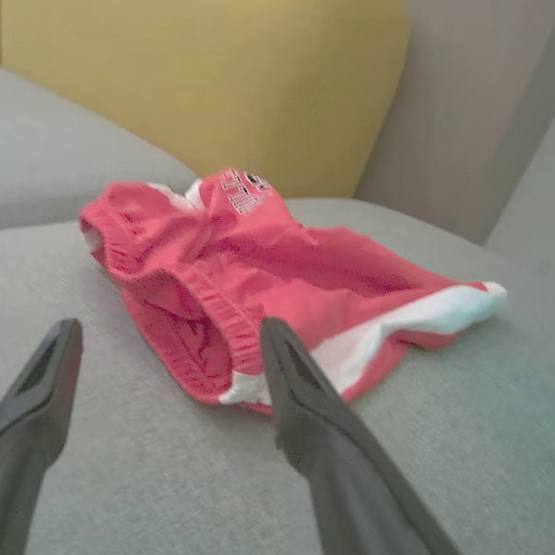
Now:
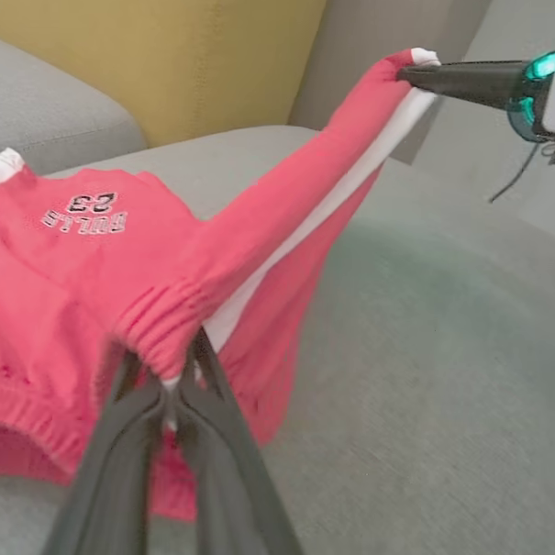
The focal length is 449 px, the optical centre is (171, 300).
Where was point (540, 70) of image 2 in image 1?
moved
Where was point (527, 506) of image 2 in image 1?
out of view
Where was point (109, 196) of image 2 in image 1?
hidden
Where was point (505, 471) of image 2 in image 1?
out of view
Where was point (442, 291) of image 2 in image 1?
[513, 353]
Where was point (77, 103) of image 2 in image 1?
[154, 163]
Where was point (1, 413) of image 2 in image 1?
moved
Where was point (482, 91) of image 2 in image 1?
moved
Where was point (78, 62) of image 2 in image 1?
[158, 133]
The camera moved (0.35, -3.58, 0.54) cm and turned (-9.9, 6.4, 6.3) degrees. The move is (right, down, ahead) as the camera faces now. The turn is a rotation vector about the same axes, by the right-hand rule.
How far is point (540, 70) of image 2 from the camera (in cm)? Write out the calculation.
Match in image 1: it moved, so can't triangulate
Depth by eye ≈ 22.1 cm
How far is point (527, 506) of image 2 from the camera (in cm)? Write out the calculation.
Match in image 1: out of view, so can't triangulate
Depth by eye ≈ 21.6 cm
